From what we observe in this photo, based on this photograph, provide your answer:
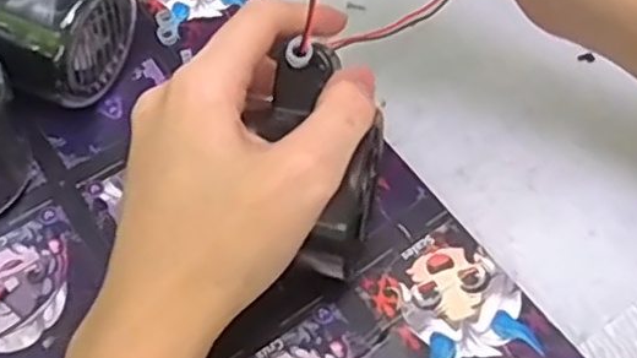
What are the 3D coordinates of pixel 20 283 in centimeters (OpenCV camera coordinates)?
(-11.1, 3.9, 27.3)

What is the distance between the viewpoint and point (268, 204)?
0.687ft

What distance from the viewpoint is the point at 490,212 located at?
0.954 feet

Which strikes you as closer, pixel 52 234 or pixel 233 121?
pixel 233 121

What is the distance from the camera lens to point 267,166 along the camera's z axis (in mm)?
211

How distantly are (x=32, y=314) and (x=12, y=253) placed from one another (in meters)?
0.03

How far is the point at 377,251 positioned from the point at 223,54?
0.332 ft

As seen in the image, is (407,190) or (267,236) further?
(407,190)

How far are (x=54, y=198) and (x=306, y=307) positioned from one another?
0.355 feet

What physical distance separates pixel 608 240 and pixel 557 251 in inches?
0.78

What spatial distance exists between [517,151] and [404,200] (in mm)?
50

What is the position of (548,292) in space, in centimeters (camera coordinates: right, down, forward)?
(8.1, 4.0, 27.8)

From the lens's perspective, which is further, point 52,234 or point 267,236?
point 52,234

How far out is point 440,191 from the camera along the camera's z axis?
0.966 ft

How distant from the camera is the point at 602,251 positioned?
0.29 m

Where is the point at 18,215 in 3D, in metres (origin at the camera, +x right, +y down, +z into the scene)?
(-0.118, 0.014, 0.287)

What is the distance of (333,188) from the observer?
8.54 inches

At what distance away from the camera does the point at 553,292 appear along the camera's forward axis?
0.28 metres

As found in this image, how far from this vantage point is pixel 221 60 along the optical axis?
0.23m

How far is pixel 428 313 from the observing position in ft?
0.90
